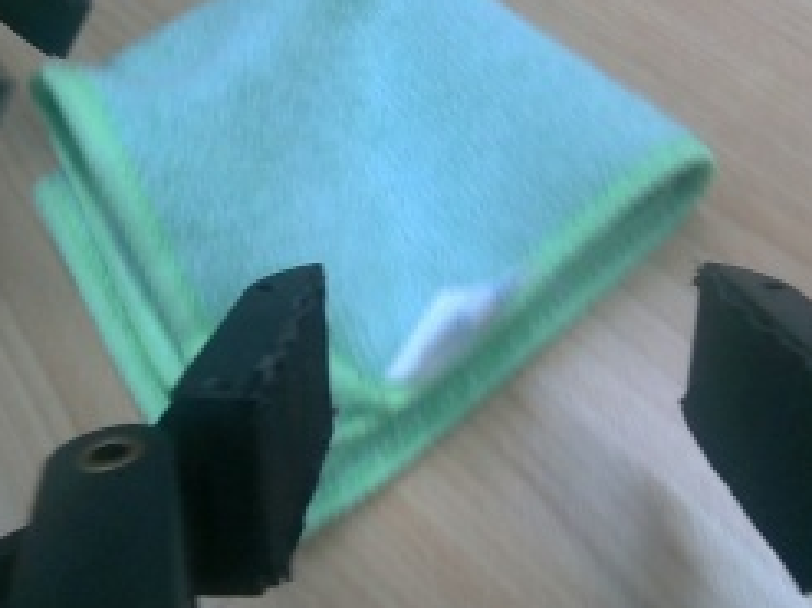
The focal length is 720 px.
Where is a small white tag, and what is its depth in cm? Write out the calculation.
Pixel: (461, 310)
Edge pixels: (429, 308), (468, 343)
Size in pixels = √((468 - 429)² + (343 - 308)²) = 52 px
Real size ≈ 1.1 cm
Depth = focal length × real size / size in pixels = 720 × 1.1 / 52 = 15.2 cm
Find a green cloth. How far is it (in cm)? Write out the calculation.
Pixel: (346, 123)
Edge pixels: (117, 362), (514, 17)
Size in pixels = √((514 - 117)² + (362 - 17)²) = 526 px
Real size ≈ 12.9 cm
Depth = focal length × real size / size in pixels = 720 × 12.9 / 526 = 17.7 cm
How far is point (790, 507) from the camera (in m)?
0.08
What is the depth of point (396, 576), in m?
0.14
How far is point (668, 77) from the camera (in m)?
0.19
